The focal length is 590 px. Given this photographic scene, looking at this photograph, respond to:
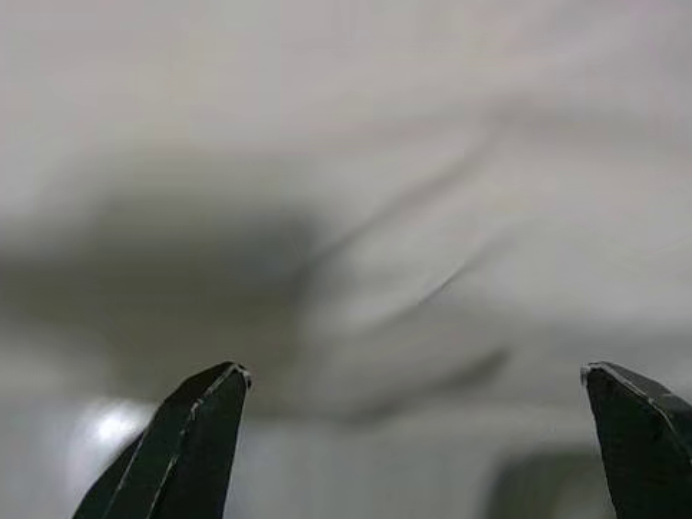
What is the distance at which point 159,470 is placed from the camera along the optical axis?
0.252 ft

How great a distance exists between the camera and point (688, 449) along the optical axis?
7.8 centimetres

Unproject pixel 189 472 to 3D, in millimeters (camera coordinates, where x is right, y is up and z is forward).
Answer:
(-22, -30, 81)

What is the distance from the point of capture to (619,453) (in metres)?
0.096

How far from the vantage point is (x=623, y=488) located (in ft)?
0.304

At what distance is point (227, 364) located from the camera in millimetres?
116

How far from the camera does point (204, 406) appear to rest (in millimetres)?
92

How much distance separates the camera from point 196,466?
0.276 ft

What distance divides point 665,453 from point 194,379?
8.1cm

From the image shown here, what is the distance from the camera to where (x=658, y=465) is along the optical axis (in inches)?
3.25

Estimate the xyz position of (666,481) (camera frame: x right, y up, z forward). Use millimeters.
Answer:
(46, -32, 80)

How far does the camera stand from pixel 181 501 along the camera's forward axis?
0.078m

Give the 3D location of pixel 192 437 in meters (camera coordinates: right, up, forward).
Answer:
(-0.022, -0.026, 0.085)
